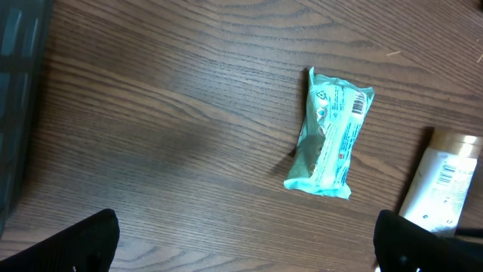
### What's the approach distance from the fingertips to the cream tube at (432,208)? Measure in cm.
about 16.5 centimetres

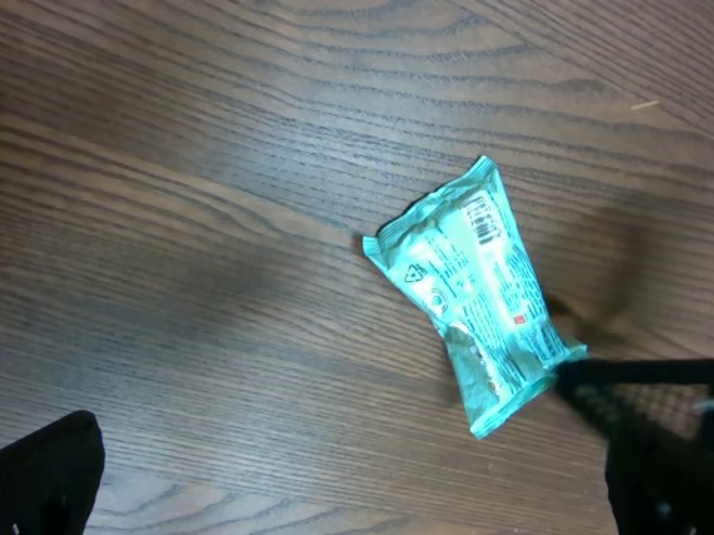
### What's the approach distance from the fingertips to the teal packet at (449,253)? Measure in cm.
about 16.4 centimetres

